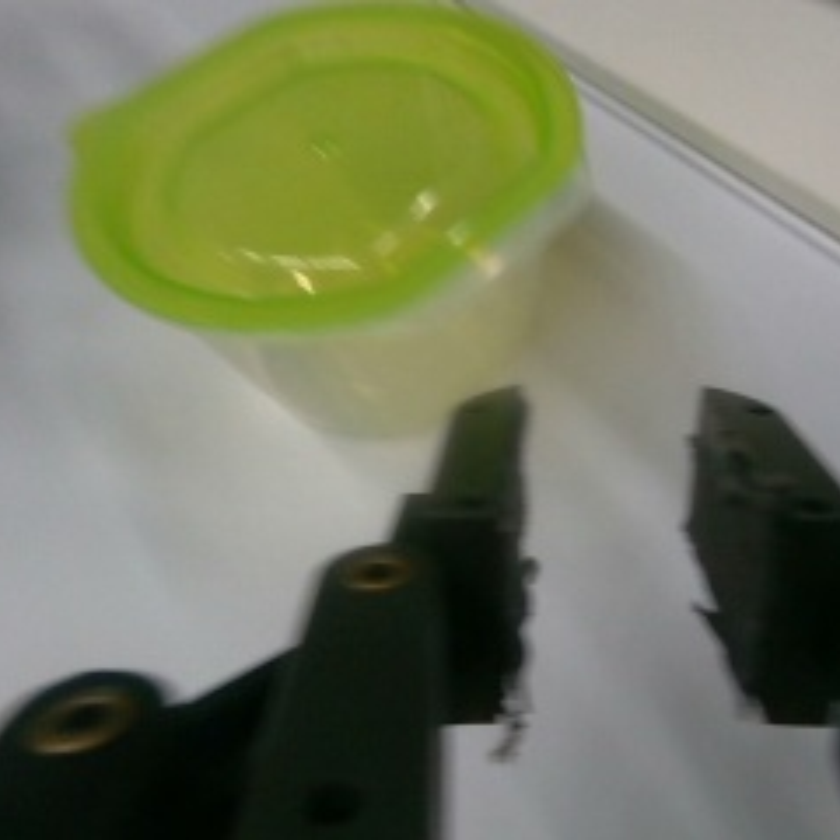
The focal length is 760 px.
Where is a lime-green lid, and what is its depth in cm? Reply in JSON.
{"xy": [330, 159], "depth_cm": 17.6}
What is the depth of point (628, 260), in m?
0.217
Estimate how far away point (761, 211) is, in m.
0.221
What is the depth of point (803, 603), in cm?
7.6
